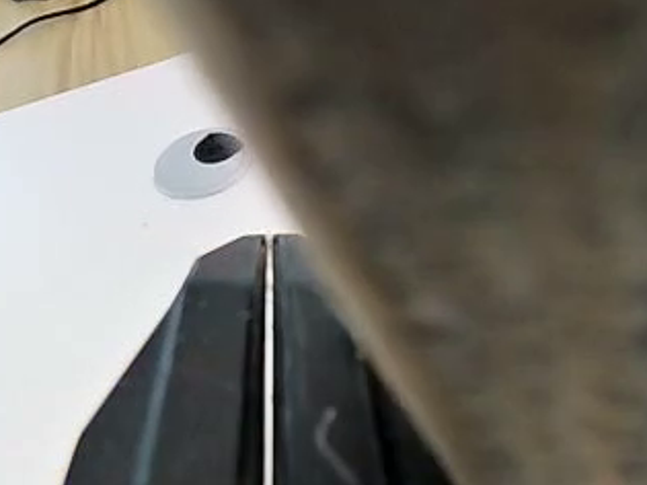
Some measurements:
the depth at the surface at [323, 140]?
around 46 mm
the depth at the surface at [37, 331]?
around 281 mm
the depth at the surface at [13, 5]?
around 567 mm
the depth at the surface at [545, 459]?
around 63 mm
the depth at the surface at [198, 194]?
around 327 mm
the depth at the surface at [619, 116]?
around 44 mm
